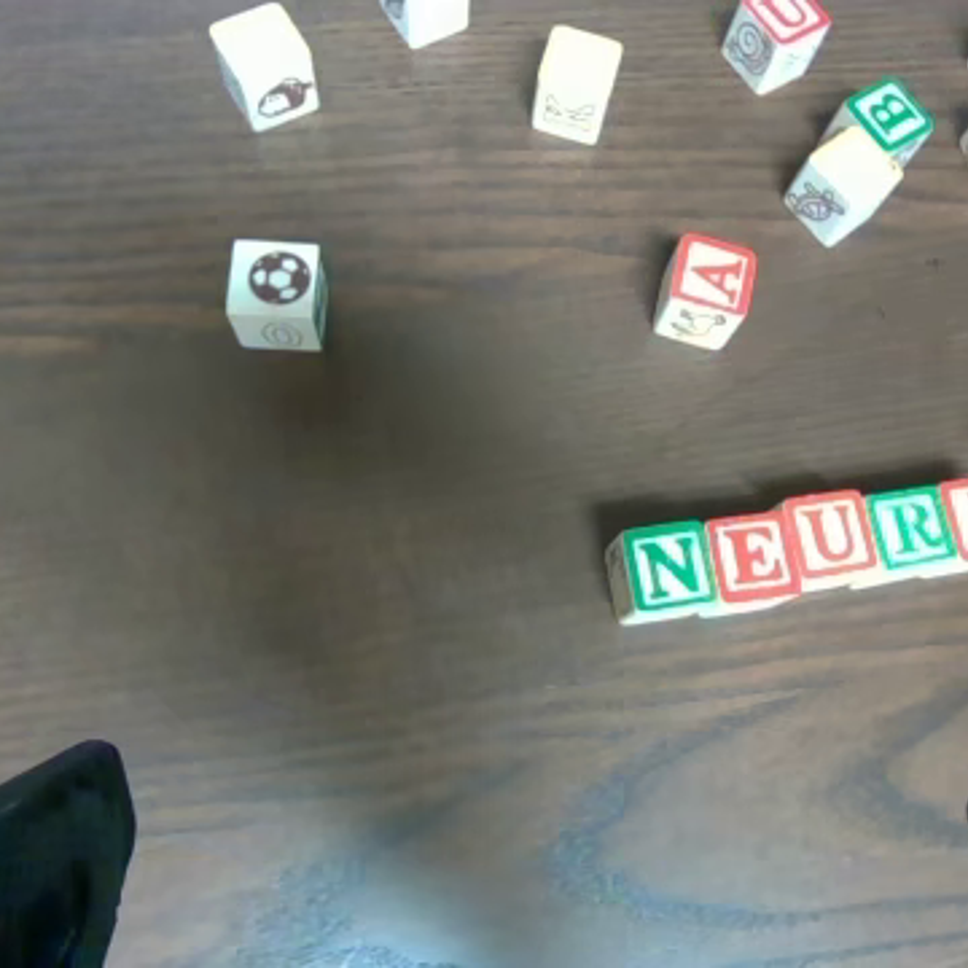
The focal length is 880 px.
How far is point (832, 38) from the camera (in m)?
0.41
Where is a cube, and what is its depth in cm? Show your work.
Location: (278, 280)
Edges: (274, 347), (280, 242)
Span in pixels = √((280 − 274)² + (347 − 242)²) = 105 px
Physical span ≈ 3.7 cm
Distance from the camera = focal length × physical span ÷ span in pixels = 880 × 3.7 ÷ 105 = 31.0 cm
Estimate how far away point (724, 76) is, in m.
0.40
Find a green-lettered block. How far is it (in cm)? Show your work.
Location: (660, 555)
Edges: (612, 581), (710, 564)
Span in pixels = √((710 − 612)² + (581 − 564)²) = 99 px
Physical span ≈ 3.4 cm
Distance from the camera = focal length × physical span ÷ span in pixels = 880 × 3.4 ÷ 99 = 30.2 cm
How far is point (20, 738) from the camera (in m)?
0.28
